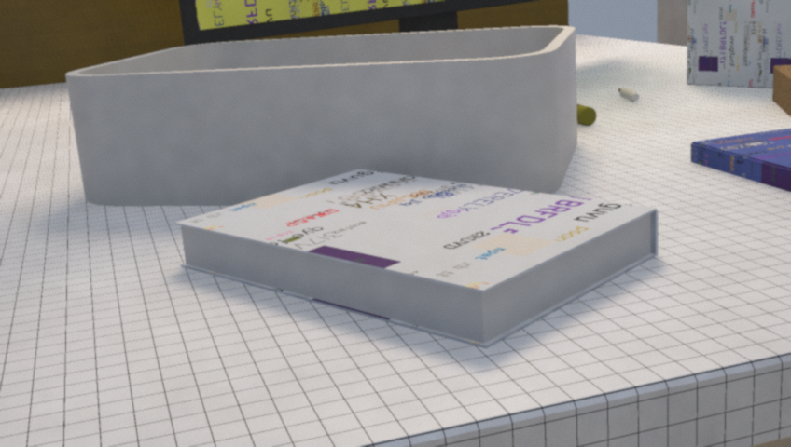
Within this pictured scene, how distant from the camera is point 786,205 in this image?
463 mm

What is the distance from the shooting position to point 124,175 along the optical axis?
55.1 cm

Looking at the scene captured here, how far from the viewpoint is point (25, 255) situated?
1.544 ft

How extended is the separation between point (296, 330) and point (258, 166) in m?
0.196

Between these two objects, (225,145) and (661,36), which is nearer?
(225,145)

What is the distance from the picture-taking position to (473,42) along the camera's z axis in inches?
26.32

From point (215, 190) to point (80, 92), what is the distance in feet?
0.314

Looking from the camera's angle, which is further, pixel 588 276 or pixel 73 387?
pixel 588 276

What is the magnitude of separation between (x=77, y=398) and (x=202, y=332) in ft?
0.191

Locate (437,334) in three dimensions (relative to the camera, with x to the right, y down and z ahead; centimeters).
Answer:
(1.5, 3.8, 33.5)

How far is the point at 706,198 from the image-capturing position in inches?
19.07

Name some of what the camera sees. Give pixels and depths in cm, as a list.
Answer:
- bin (327, 115): 51.1 cm

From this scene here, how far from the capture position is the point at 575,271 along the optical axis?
361 millimetres

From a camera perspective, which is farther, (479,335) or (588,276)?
(588,276)

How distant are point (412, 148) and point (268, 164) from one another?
8.2 cm

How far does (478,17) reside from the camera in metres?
1.400

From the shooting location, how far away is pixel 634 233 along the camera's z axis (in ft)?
1.282

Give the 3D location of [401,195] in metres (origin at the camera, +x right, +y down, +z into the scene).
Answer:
(0.003, -0.013, 0.449)
